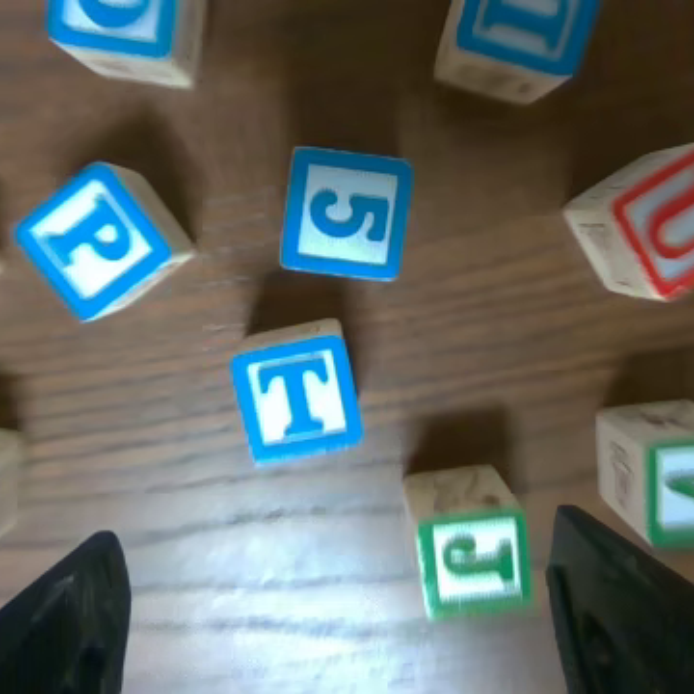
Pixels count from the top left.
How far is the green-lettered cube @ x=679, y=453 in front of your fingers, counting only the gripper's forward direction in cm?
6.8
Lateral offset, tool tip to the green-lettered cube @ x=679, y=453 in cm? Count right as positive.
+9.6
